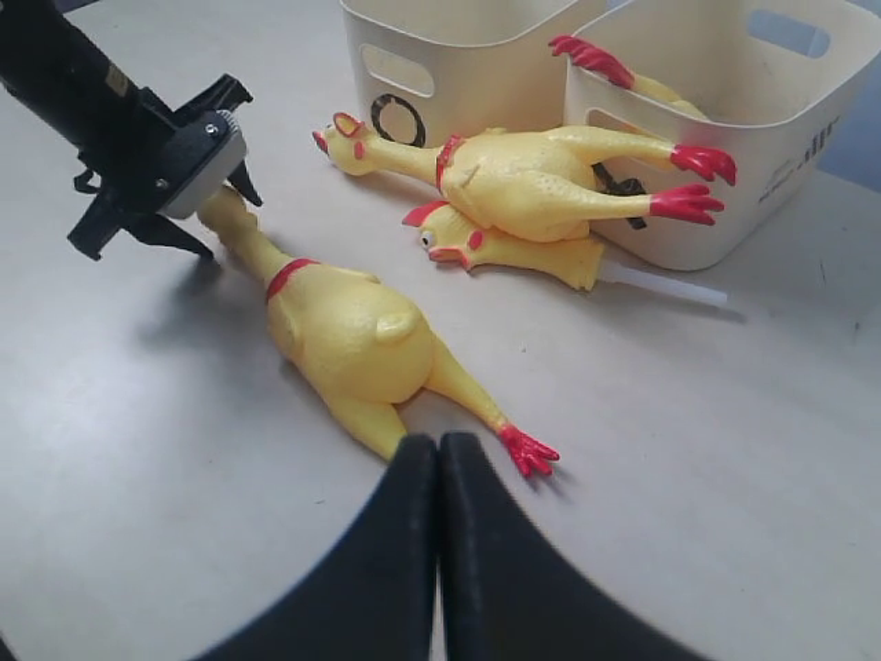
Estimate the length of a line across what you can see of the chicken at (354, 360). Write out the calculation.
True span ≈ 8.7 cm
Edge pixels: (319, 394), (413, 303)
Apparent span = √((413 - 319)² + (394 - 303)²) = 131 px
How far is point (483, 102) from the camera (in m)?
0.549
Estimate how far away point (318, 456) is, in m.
0.437
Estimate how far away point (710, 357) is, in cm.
48.8
